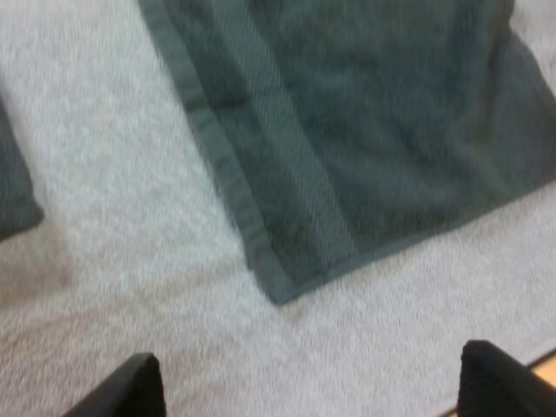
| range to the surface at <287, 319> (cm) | 33 |
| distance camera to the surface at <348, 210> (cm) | 35 |
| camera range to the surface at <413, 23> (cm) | 38 |
